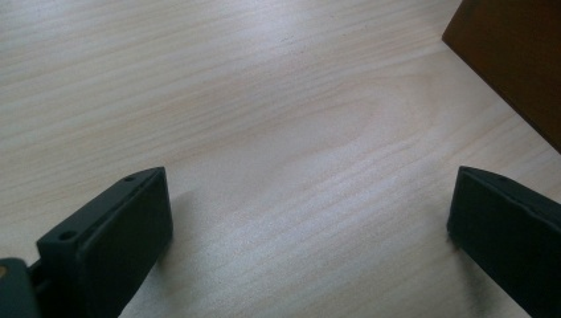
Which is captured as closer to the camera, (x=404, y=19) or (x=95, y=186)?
(x=95, y=186)

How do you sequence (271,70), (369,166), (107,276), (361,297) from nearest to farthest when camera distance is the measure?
(107,276) < (361,297) < (369,166) < (271,70)

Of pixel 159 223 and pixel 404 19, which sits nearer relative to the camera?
pixel 159 223

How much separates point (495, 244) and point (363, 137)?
5.7cm

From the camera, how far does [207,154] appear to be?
11.2 centimetres

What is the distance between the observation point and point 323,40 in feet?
0.459

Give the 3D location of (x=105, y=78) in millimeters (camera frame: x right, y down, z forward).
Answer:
(-79, -36, 128)

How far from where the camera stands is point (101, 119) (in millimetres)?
119

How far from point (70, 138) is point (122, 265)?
0.256ft

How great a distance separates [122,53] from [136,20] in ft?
0.076

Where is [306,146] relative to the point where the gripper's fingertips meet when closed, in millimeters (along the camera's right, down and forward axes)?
(0, -13, 0)

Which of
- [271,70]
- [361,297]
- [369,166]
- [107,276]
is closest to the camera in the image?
[107,276]

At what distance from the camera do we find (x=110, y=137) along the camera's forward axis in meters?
0.115

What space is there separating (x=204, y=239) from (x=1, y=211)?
0.241 ft

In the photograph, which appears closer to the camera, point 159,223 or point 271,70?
point 159,223

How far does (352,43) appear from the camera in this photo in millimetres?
139

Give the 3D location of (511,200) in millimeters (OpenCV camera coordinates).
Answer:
(54, 10, 67)

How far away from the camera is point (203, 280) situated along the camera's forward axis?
9.2 cm

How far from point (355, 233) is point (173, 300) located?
0.062 meters

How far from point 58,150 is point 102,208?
2.78 inches

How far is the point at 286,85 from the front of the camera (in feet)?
0.418

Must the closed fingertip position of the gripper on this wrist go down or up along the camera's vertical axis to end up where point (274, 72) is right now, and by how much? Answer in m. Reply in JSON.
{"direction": "up", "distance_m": 0.047}

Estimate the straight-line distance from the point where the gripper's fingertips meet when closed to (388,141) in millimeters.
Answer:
37

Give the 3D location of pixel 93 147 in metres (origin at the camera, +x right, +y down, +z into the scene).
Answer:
(-0.074, -0.005, 0.113)

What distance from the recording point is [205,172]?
108 mm

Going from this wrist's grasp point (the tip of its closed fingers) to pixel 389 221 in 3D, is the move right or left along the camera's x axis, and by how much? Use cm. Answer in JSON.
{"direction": "right", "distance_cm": 2.9}

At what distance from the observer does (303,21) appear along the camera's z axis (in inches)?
5.73
